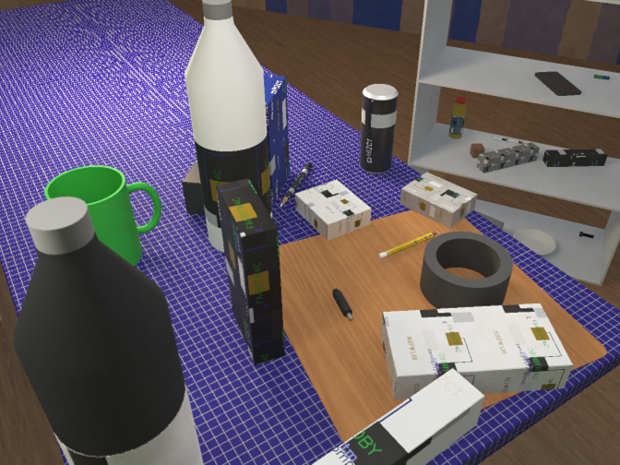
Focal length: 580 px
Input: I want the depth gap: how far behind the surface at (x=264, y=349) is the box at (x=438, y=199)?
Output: 20.4 cm
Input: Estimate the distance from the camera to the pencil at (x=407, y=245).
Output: 76.5 cm
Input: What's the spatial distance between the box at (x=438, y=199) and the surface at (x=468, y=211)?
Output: 5.1 cm
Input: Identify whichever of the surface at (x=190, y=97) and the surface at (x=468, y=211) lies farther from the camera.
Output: the surface at (x=468, y=211)
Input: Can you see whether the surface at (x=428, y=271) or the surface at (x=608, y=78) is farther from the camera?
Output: the surface at (x=608, y=78)
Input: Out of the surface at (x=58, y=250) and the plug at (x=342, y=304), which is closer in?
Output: the surface at (x=58, y=250)
